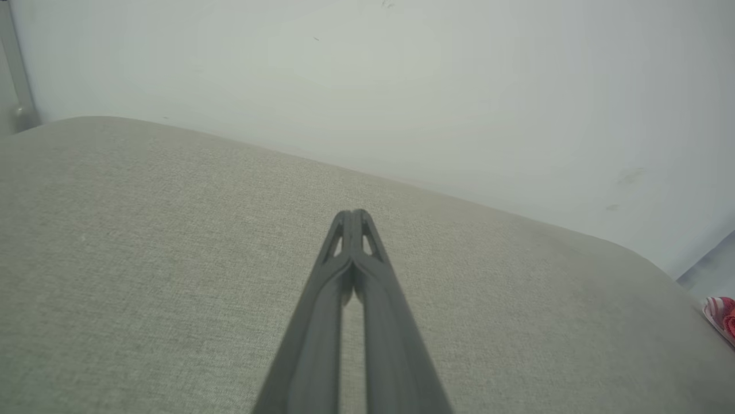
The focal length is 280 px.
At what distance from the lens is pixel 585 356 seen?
0.259m

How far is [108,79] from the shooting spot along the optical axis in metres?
0.541

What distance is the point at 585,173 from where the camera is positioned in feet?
2.299

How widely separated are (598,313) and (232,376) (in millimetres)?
385

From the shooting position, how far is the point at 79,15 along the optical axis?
48.0cm

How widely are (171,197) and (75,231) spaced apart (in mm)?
77

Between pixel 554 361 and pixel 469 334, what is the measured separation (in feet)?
0.274

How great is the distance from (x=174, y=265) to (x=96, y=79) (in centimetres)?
59.4

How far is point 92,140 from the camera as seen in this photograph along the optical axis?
32.7cm

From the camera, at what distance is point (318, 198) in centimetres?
34.8

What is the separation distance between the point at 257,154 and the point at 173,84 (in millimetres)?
309

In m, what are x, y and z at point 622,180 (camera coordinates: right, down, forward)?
(0.670, -0.041, 0.718)

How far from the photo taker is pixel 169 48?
51.9 cm

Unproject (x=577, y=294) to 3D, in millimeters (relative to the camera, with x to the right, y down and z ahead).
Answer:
(258, 121, 337)

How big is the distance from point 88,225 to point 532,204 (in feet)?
2.785

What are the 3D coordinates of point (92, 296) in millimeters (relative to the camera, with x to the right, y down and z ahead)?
(-179, 66, 174)

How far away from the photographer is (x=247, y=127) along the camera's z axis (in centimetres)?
60.3

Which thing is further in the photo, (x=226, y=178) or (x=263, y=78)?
(x=263, y=78)

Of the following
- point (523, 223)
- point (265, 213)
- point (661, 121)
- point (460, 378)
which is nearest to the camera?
point (460, 378)

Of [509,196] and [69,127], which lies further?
[509,196]

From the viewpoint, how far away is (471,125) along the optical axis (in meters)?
0.624

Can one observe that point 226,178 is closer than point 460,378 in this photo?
No

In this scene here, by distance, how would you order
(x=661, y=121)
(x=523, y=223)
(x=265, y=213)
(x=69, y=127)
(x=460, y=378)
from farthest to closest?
(x=661, y=121) > (x=523, y=223) > (x=69, y=127) > (x=265, y=213) > (x=460, y=378)
